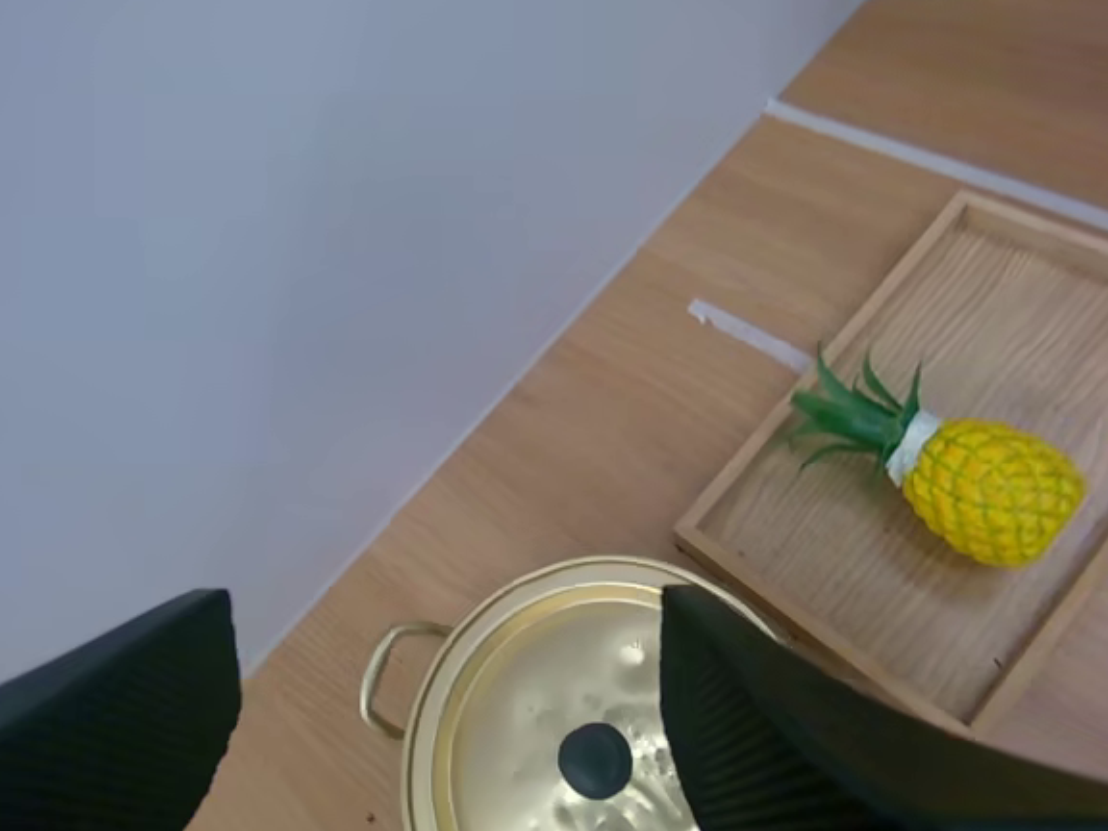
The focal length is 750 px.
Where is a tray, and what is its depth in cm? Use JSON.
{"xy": [1007, 299], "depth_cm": 40.3}
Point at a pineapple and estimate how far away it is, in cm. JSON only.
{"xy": [985, 485], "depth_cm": 31.2}
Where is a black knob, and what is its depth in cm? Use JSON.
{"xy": [593, 758], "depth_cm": 27.3}
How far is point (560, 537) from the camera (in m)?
0.427
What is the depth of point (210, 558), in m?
0.369
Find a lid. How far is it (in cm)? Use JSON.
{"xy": [541, 787], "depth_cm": 29.8}
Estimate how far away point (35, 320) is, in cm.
25.0
